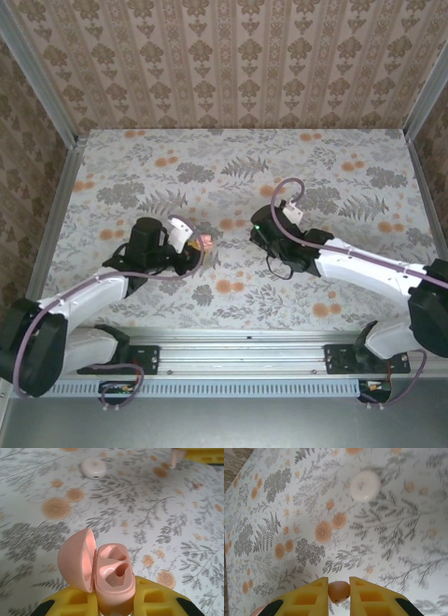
[INFO] the open charging case at column 115, row 578 distance from lens: 73 millimetres
[INFO] the point at column 195, row 507 observed depth: 308 millimetres
[INFO] the point at column 28, row 560 distance to camera: 171 millimetres
[INFO] viewer distance to the point at column 91, row 540: 89 millimetres
[INFO] depth of the point at column 141, row 484: 299 millimetres
[INFO] the point at column 19, row 474 distance from viewpoint: 231 millimetres
